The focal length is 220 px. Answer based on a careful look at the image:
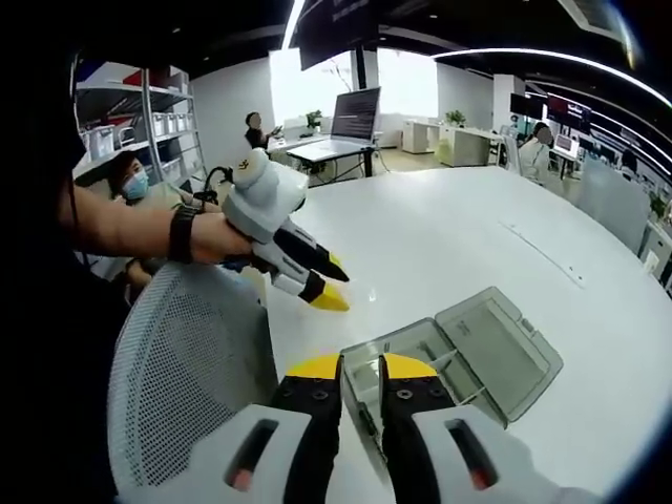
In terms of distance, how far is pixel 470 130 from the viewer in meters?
3.285

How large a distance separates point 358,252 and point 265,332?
22.8cm

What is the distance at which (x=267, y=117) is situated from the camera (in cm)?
338.1

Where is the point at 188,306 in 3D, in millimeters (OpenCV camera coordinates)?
(-179, 55, 187)

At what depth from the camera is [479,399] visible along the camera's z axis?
163mm

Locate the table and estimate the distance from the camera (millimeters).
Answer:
[492, 247], 414 millimeters

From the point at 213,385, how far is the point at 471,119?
6.522m

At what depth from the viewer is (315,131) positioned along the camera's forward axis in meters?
2.431

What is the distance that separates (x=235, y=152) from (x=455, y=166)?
4256 millimetres

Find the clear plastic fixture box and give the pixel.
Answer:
(441,362)

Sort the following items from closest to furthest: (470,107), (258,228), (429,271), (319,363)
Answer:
(319,363)
(258,228)
(429,271)
(470,107)

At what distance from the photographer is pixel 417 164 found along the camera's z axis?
3690mm

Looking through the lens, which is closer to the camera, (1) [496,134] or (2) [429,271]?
(2) [429,271]

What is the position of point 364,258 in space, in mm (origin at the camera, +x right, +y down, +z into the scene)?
(22, 6, 413)

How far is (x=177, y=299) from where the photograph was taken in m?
0.177

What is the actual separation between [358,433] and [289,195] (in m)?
0.248

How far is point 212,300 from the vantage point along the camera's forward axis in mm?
229

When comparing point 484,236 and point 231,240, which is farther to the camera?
point 484,236

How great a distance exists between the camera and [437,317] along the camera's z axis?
246mm
